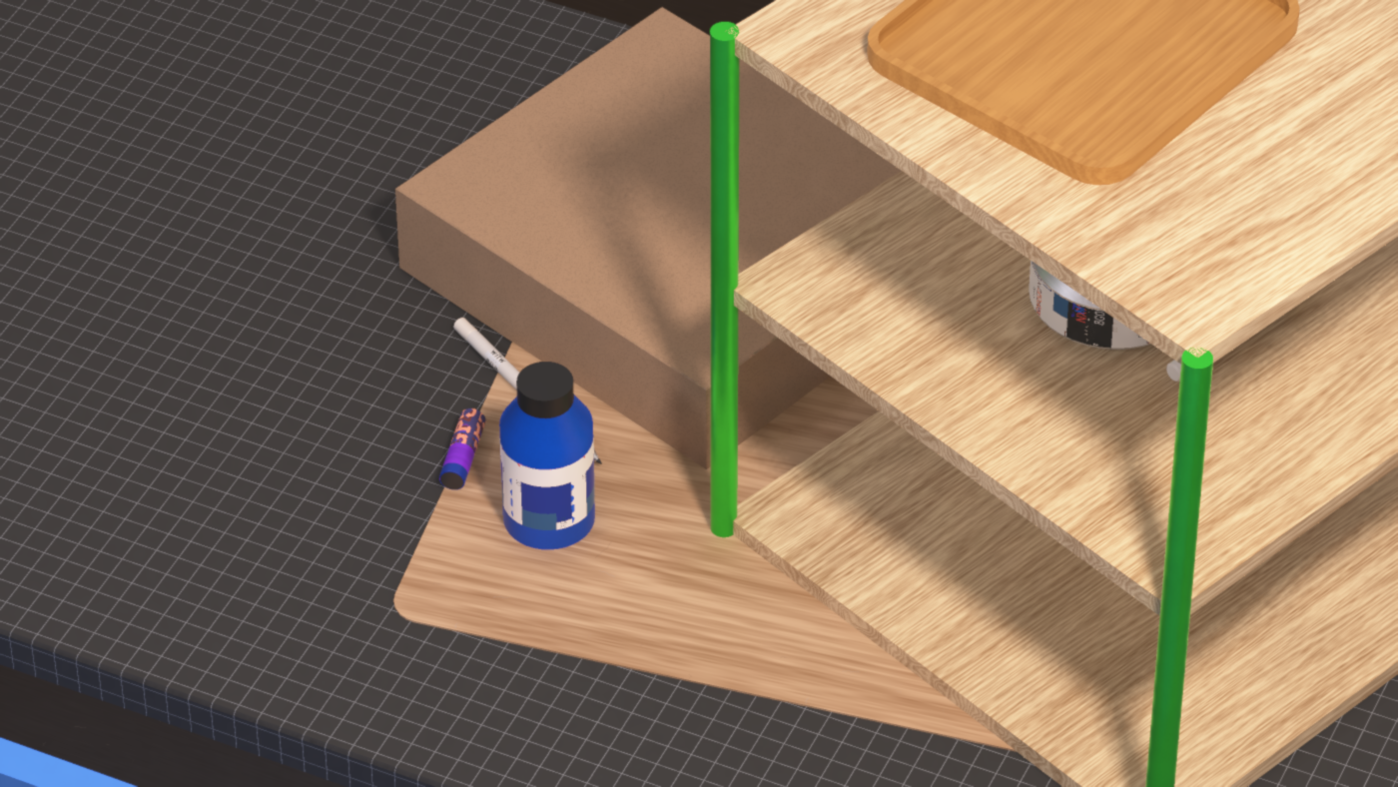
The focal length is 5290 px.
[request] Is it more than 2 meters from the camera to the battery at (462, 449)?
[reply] yep
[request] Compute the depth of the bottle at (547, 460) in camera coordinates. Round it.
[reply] 2.8 meters
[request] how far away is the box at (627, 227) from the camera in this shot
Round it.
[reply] 2.9 meters
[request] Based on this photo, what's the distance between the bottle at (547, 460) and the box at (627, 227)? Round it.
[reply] 0.2 meters
